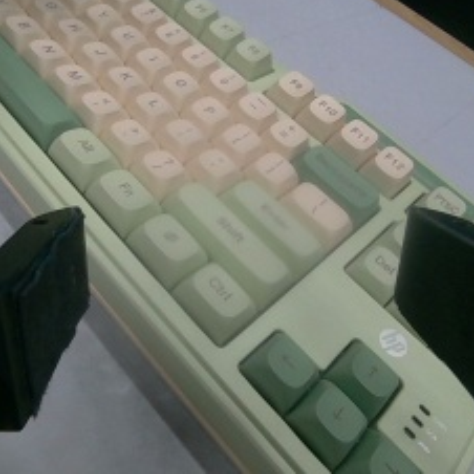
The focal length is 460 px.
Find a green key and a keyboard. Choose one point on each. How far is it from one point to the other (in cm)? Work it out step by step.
Green key: pixel (326, 170), depth ≈ 18.3 cm
Keyboard: pixel (137, 118), depth ≈ 18.4 cm
Difference across the image ≈ 7.9 cm
Depth difference = 18.4 - 18.3 = 0.1 cm
Total distance = √(difference across the image² + depth difference²) = √(7.9² + 0.1²) = 7.9 cm
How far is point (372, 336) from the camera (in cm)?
15.1
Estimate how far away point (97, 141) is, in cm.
16.6
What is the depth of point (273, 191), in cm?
17.7
